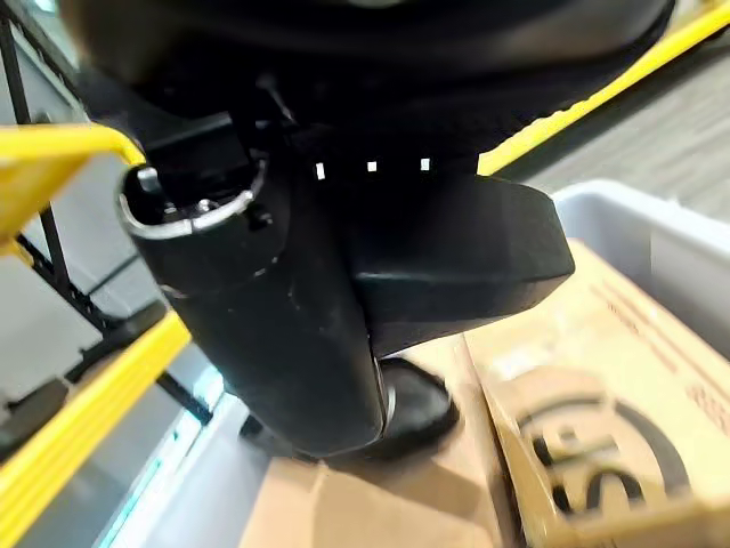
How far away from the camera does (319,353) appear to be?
6.7 cm

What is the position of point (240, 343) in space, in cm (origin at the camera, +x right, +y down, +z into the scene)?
(-2.2, 1.1, 6.2)

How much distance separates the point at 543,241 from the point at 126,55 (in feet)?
0.282

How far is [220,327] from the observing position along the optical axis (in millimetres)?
60

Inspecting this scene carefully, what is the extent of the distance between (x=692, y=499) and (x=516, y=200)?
0.128 metres

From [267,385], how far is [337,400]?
0.016 meters

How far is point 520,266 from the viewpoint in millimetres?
79

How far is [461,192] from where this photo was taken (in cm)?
7.9

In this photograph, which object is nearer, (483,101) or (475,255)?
(483,101)

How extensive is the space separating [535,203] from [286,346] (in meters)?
0.070

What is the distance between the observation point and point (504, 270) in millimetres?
77

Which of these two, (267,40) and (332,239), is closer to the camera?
(267,40)

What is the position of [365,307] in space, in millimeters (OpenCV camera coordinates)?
(0, 5, 75)

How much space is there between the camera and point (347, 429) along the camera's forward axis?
3.24 inches

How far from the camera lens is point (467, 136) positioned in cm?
6.2

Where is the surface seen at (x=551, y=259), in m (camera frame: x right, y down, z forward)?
(0.045, -0.006, 0.083)

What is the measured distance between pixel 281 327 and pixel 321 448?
41 millimetres

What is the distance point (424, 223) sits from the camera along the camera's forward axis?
7.5cm

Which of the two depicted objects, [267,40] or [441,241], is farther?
[441,241]

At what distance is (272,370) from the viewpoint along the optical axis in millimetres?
67

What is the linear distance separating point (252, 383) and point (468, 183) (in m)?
0.065
